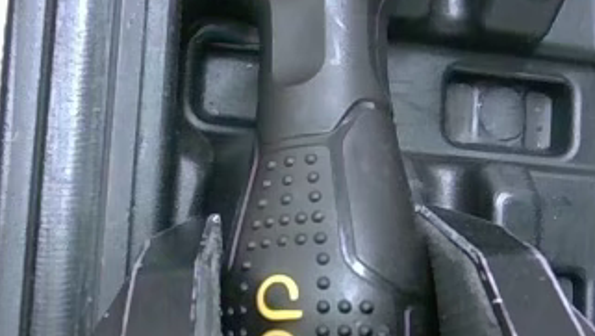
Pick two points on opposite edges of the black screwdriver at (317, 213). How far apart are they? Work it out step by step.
Actual size ≈ 2.0 cm
Endpoints: (238, 216), (412, 210)
Apparent size = √((412 - 238)² + (216 - 210)²) = 174 px
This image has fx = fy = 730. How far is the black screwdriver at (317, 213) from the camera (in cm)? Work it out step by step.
Depth = focal length × actual size / apparent size = 730 × 2.0 / 174 = 8.4 cm
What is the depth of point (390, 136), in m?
0.08
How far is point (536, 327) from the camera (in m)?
0.06
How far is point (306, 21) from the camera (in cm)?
8.5
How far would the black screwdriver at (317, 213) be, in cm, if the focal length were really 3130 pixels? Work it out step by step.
Depth = focal length × actual size / apparent size = 3130 × 2.0 / 174 = 36.0 cm
